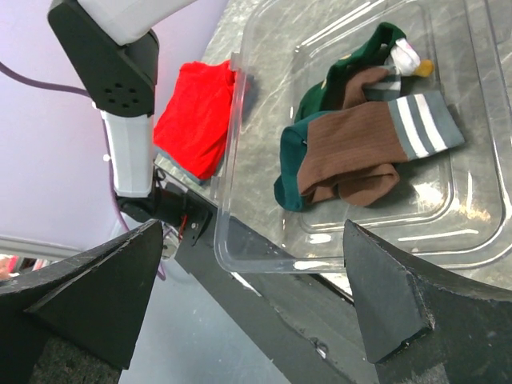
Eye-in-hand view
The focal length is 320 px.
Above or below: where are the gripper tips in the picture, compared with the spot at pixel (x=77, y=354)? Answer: above
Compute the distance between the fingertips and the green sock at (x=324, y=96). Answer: 31.1 cm
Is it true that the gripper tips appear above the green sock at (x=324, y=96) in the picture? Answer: no
